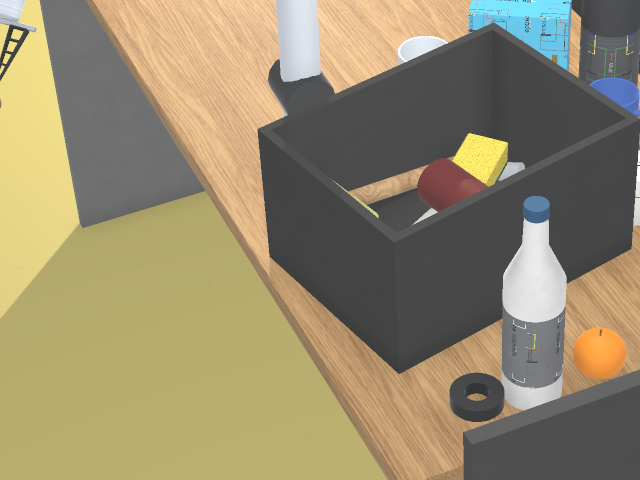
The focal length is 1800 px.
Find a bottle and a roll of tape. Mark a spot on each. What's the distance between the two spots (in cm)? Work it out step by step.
Bottle: pixel (533, 315), depth ~ 215.2 cm
Roll of tape: pixel (480, 407), depth ~ 223.7 cm
Difference in the image plane ~ 13.0 cm
Depth difference = 223.7 - 215.2 = 8.5 cm
Straight-line distance = sqrt(difference in the image plane**2 + depth difference**2) = sqrt(13.0**2 + 8.5**2) = 15.5 cm
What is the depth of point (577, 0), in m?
3.438
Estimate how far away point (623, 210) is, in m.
2.426
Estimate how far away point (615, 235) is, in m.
2.444
